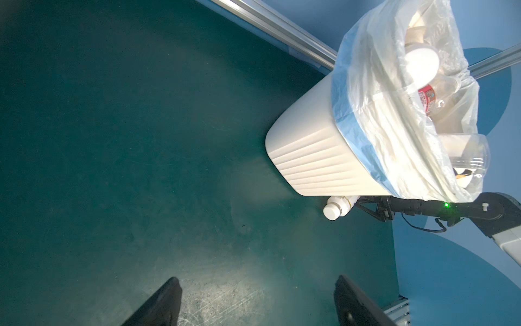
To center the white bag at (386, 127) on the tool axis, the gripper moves 0.15 m to the right and 0.03 m up.
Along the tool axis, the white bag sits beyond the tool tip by 0.15 m.
